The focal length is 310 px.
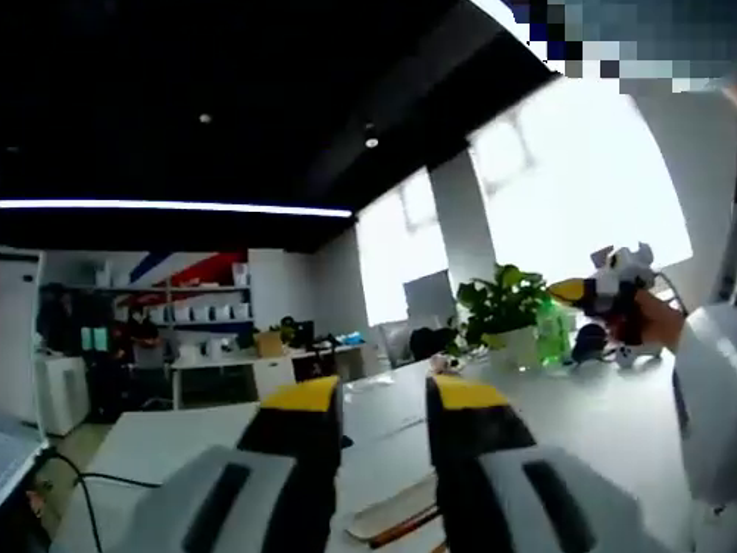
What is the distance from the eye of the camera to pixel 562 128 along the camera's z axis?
2.093m

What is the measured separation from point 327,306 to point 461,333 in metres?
4.776

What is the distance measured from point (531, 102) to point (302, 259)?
4.779 m

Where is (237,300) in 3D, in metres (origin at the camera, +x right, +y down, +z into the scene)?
(-2.234, 0.450, 4.931)

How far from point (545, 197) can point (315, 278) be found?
4614 mm

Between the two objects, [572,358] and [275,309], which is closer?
[572,358]

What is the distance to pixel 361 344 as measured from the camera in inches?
138.10

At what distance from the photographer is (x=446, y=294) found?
291.6 cm

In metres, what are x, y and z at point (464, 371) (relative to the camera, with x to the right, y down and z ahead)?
(0.345, 0.356, 1.061)

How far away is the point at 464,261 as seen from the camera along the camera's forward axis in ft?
10.369

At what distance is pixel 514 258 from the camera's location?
2.675m

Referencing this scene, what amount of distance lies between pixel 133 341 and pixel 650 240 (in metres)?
5.991

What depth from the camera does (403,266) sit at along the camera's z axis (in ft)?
13.142

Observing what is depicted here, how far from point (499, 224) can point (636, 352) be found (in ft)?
8.071

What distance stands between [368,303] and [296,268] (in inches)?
71.77

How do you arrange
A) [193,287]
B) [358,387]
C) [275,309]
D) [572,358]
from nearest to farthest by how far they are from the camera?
1. [572,358]
2. [358,387]
3. [193,287]
4. [275,309]

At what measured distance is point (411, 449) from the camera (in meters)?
0.496

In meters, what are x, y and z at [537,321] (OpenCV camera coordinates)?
(0.535, 0.155, 0.872)

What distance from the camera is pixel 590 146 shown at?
1901 millimetres

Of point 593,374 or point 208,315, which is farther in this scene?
point 208,315

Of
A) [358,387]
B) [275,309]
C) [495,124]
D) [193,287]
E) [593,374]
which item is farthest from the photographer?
[275,309]

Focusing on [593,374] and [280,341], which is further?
[280,341]

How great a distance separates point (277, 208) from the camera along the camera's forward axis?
12.859 feet
